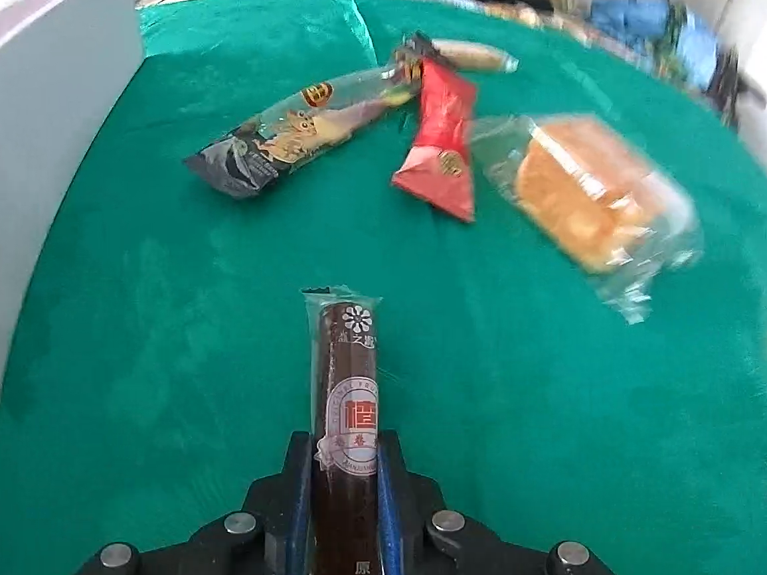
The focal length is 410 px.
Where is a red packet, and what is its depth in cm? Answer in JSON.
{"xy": [437, 175], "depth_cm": 17.6}
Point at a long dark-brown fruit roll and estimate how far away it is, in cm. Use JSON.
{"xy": [345, 570], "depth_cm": 8.8}
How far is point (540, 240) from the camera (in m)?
0.184
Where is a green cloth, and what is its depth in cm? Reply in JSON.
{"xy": [157, 385], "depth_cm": 13.6}
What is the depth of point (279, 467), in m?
0.127
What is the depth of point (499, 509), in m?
0.124
